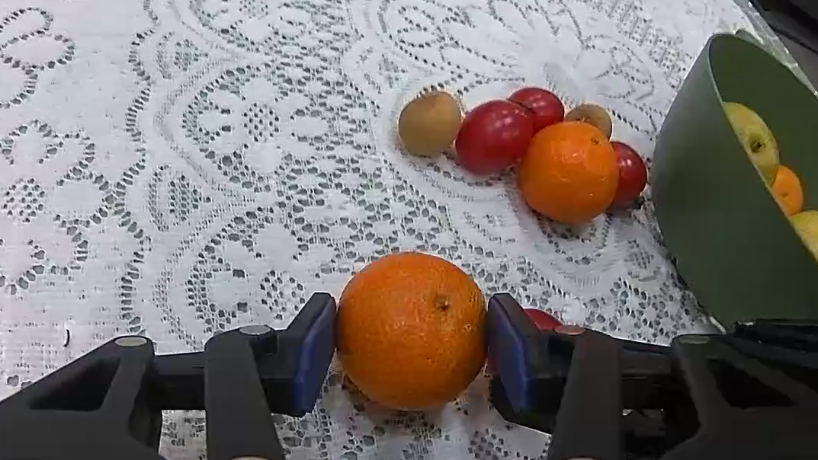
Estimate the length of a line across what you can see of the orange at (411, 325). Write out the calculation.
Real size ≈ 4.4 cm
Opposite edges: (411, 251), (411, 410)
Size in the image = 410 - 251 = 159 px
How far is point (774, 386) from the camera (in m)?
0.071
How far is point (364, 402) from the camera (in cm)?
17.1
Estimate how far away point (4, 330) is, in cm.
13.3
